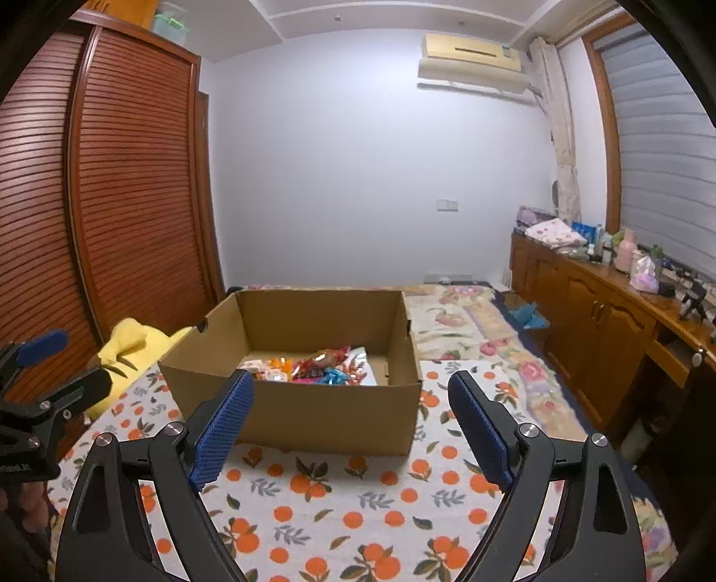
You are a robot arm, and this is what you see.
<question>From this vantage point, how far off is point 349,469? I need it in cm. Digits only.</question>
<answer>27.3</answer>
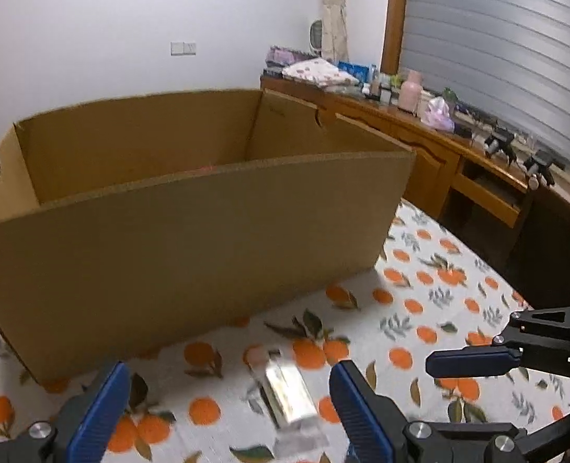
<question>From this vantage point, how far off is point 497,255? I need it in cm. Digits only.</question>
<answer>132.1</answer>
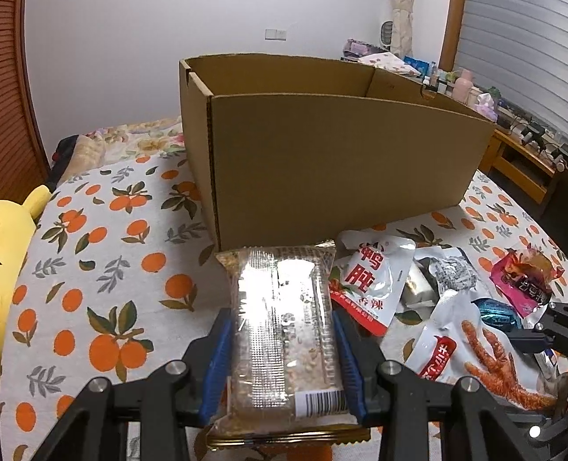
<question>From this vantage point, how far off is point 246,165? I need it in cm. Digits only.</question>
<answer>14.8</answer>
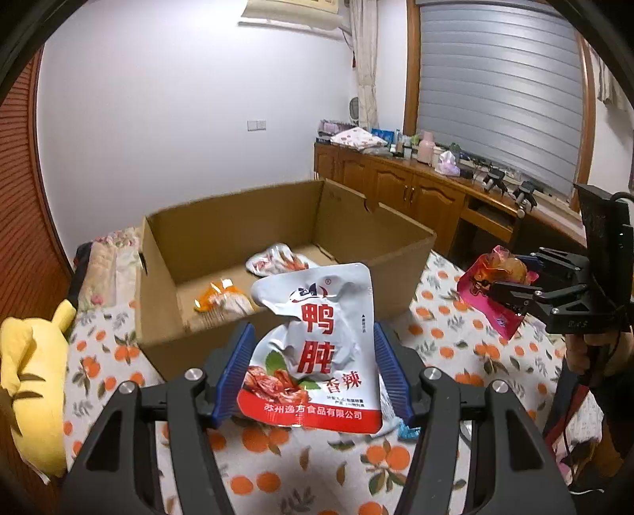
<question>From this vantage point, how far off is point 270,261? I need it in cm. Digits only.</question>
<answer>38.3</answer>
